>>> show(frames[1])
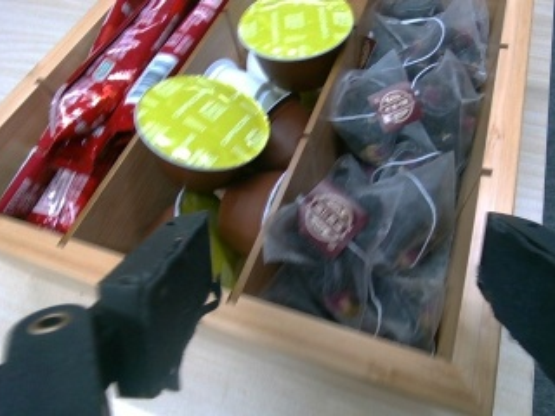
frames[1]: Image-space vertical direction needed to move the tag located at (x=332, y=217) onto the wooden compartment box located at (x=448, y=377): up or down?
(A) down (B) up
A

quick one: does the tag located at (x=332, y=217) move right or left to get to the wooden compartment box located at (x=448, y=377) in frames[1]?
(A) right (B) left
A

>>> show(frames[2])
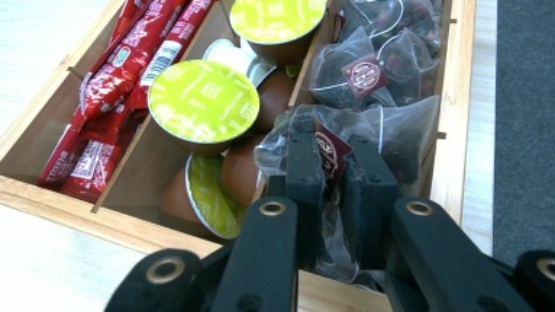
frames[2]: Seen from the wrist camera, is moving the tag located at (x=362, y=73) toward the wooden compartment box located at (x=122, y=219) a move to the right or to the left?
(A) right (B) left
B

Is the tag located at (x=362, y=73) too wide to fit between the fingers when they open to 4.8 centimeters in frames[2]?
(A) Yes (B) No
B

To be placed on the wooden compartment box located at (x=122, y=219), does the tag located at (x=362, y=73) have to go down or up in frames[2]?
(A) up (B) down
B

